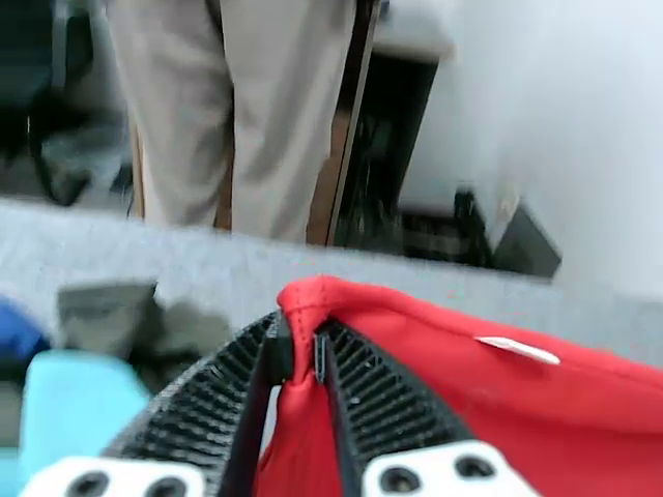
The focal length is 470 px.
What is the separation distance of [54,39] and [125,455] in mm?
1552

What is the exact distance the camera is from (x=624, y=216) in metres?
0.85

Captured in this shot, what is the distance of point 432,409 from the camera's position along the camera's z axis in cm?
8.9

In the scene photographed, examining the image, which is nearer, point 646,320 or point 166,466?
point 166,466

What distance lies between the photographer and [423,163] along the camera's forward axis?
140.6 cm

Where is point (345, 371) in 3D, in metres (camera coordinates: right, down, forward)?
(0.006, 0.029, 0.105)

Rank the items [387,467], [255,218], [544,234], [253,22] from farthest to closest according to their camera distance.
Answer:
[544,234] → [255,218] → [253,22] → [387,467]

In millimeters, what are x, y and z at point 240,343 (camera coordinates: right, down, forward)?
(-19, 25, 115)

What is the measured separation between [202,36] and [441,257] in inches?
33.85

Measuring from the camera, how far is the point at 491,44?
1.12 m

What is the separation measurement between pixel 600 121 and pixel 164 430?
1008 mm

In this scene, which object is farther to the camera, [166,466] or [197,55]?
[197,55]

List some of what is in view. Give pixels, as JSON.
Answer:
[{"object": "shirt", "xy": [477, 414]}]

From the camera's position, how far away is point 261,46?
0.66m

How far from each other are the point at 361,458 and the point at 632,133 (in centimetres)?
94.5

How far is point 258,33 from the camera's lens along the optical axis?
652 mm

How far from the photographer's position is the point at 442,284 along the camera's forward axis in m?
0.47

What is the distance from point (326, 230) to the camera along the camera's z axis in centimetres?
111.9
